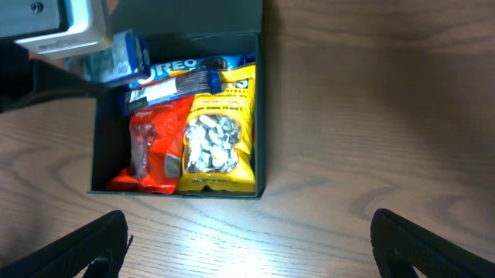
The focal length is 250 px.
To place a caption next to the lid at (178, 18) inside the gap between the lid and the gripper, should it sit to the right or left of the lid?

right

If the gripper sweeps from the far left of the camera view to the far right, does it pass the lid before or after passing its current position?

before

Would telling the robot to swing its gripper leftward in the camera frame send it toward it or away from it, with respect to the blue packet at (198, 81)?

toward it

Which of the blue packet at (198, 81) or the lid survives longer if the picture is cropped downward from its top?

the blue packet

